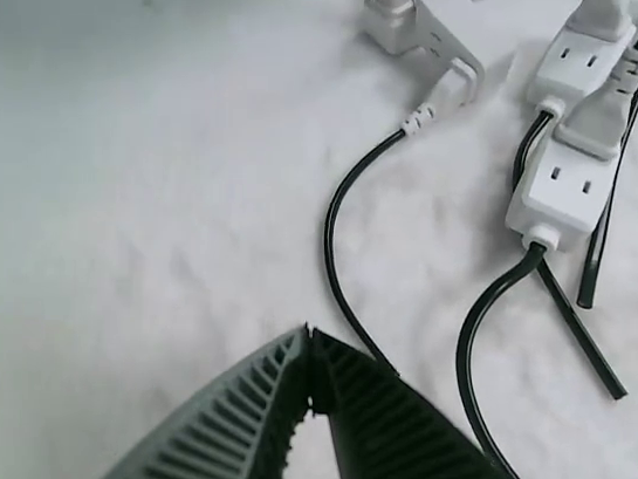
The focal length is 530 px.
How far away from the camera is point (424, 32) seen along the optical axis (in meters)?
0.242

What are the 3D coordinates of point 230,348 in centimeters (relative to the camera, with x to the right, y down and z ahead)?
(-3.3, 4.1, 20.1)

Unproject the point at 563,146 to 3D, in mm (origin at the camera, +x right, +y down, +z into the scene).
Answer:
(91, -35, 194)

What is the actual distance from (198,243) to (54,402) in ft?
0.261

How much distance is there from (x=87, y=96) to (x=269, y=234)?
14.2 centimetres

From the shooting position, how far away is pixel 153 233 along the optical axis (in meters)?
0.235

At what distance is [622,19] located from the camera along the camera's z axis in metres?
0.219

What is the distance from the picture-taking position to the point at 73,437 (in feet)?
0.629

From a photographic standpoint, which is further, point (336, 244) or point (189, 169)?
point (189, 169)

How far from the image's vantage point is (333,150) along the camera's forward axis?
24.5 cm

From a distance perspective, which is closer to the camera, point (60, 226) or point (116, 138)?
point (60, 226)

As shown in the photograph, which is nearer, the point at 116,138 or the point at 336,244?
the point at 336,244

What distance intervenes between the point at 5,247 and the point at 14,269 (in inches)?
0.58

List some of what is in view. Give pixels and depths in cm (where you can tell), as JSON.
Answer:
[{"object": "black cord", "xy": [330, 224]}, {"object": "white table", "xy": [143, 170], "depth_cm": 25.6}, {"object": "white plug", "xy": [598, 117], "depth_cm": 18.4}, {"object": "white outlet socket", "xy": [557, 187], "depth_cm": 18.5}, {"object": "white connector", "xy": [434, 29], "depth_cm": 23.4}]

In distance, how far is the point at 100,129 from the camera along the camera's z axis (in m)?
0.275

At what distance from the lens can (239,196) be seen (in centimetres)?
23.9

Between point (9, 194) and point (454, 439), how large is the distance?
9.65 inches

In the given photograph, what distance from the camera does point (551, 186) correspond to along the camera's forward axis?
18.5 cm
